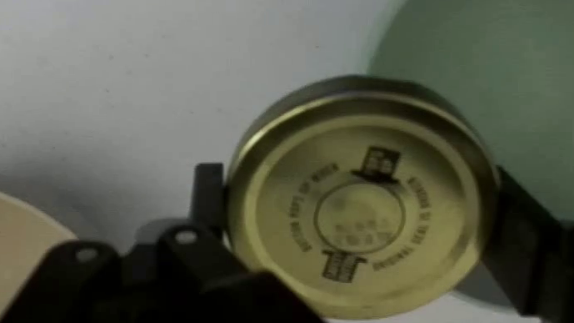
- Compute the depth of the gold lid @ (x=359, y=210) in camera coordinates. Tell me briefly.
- The depth is 153 millimetres.
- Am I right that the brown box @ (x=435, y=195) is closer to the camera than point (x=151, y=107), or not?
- This photo doesn't show any brown box.
